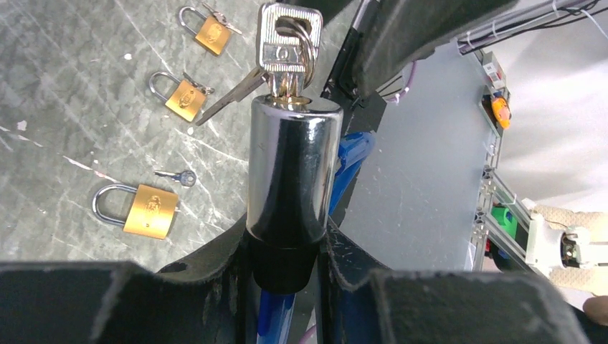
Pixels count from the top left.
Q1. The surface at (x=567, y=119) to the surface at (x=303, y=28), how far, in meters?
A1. Roughly 1.442 m in a straight line.

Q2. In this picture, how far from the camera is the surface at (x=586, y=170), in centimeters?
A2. It's 137.9 cm away.

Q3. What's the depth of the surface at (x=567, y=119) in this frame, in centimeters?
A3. Around 113.3 cm.

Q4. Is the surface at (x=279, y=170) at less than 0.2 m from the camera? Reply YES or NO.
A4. YES

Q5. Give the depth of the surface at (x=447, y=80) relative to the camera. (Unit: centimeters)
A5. It's roughly 69.4 cm from the lens.

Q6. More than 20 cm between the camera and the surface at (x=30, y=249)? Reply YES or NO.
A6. YES

